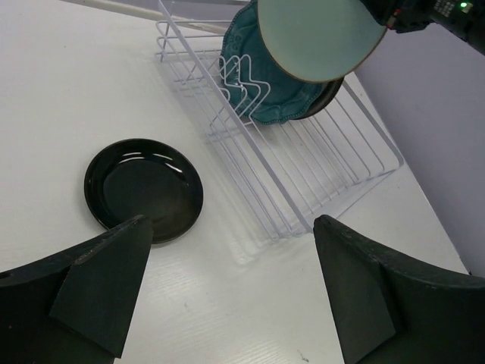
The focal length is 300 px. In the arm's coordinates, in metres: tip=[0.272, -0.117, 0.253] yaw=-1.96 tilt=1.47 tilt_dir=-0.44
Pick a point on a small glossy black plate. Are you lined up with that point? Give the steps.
Small glossy black plate: pixel (144, 190)
Going straight down, the gripper lands at: (141, 304)
Gap right in the picture ≈ -0.022 m
Gap up in the picture ≈ 0.140 m
Picture right, in the arm's axes = (cos(yaw), sin(yaw)) = (cos(-1.96), sin(-1.96)) = (-0.379, -0.925)
Picture up, in the arm's axes = (-sin(yaw), cos(yaw)) = (0.925, -0.379)
Move = gap right × picture right + gap up × picture up = -0.022 × (-0.379, -0.925) + 0.140 × (0.925, -0.379) = (0.138, -0.033) m
Target = tip + move = (0.272, -0.117) + (0.138, -0.033) = (0.410, -0.150) m
Distance to move = √(0.138² + (-0.033)²) = 0.142 m
Lined up (within 0.02 m)? 0.142 ≥ 0.02, so no
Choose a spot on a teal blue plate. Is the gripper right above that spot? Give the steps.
Teal blue plate: pixel (261, 87)
Going straight down, the gripper lands at: (141, 304)
Gap right in the picture ≈ 0.122 m
Gap up in the picture ≈ 0.340 m
Picture right, in the arm's axes = (cos(yaw), sin(yaw)) = (cos(-1.96), sin(-1.96)) = (-0.379, -0.925)
Picture up, in the arm's axes = (-sin(yaw), cos(yaw)) = (0.925, -0.379)
Move = gap right × picture right + gap up × picture up = 0.122 × (-0.379, -0.925) + 0.340 × (0.925, -0.379) = (0.268, -0.242) m
Target = tip + move = (0.272, -0.117) + (0.268, -0.242) = (0.540, -0.359) m
Distance to move = √(0.268² + (-0.242)²) = 0.361 m
Lined up (within 0.02 m)? 0.361 ≥ 0.02, so no
